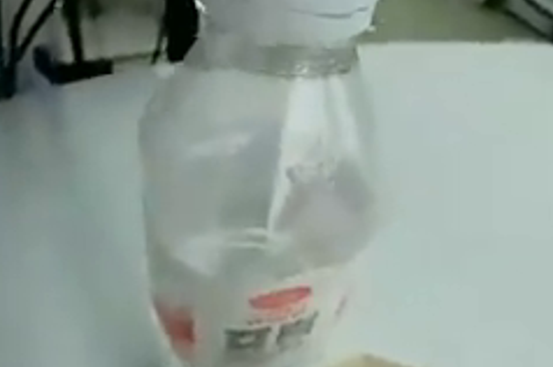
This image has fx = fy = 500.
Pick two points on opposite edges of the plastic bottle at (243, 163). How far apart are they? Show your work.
Actual size ≈ 5.2 cm
Opposite edges: (141, 160), (376, 169)
Apparent size = √((376 - 141)² + (169 - 160)²) = 235 px
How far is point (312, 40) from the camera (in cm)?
7.6
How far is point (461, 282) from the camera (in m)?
0.260
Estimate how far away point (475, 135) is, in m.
0.358
